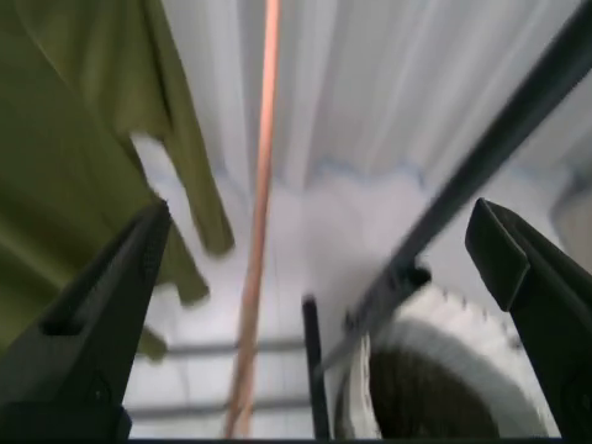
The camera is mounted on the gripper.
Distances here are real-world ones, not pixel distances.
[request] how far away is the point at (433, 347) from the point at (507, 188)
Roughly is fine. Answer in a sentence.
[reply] The direct distance between the point at (507, 188) and the point at (433, 347) works out to 762 mm.
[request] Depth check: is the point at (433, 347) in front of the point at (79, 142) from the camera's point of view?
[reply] no
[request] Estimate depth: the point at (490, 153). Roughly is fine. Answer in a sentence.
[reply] The range from the camera to the point at (490, 153) is 226 mm.
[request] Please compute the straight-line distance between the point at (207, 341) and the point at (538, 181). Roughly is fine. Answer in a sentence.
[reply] Measured in 3D, the distance from the point at (207, 341) to the point at (538, 181) is 1218 mm.
